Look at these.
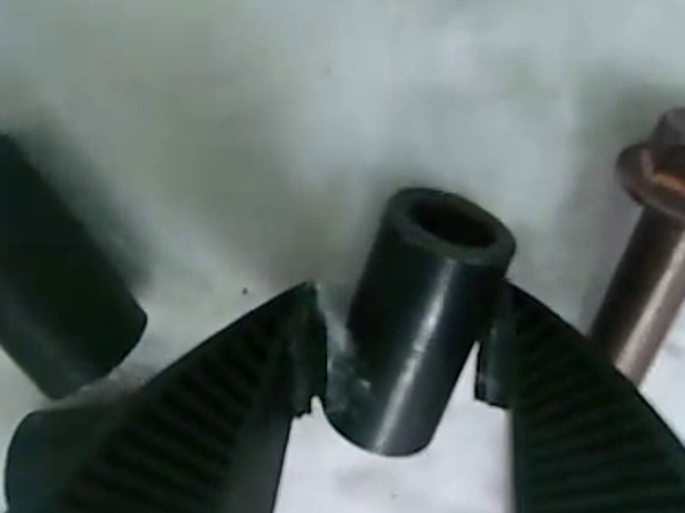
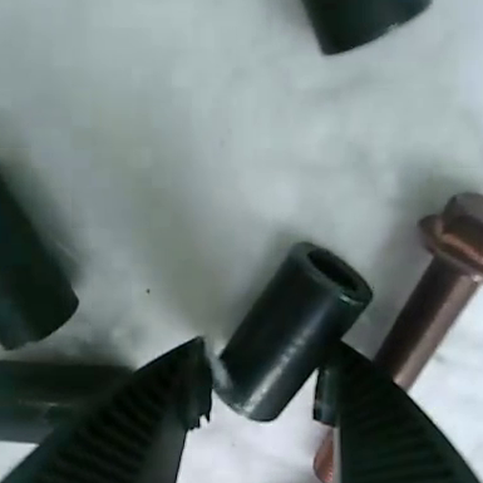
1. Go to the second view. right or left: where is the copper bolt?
right
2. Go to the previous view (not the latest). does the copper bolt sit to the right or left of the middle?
right
